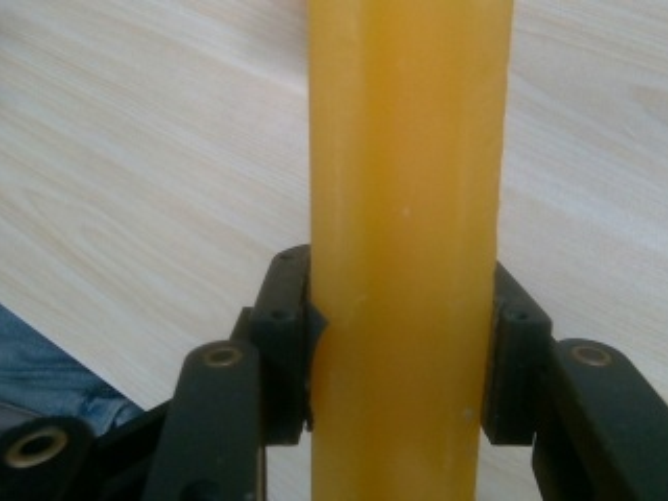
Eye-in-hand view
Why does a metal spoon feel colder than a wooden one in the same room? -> Metal conducts heat away from your hand faster than wood does.
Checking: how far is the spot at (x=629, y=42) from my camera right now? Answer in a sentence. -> The camera is 203 mm from the spot at (x=629, y=42).
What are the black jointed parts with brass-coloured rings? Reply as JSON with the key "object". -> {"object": "gripper fingers"}
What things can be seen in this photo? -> A long yellow-orange object, black gripper fingers, a pale wood-grain table and some blue denim are in view.
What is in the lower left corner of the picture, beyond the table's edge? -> It is blue denim fabric, probably someone's jeans.
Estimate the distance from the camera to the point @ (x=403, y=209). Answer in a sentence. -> It's 72 mm away.
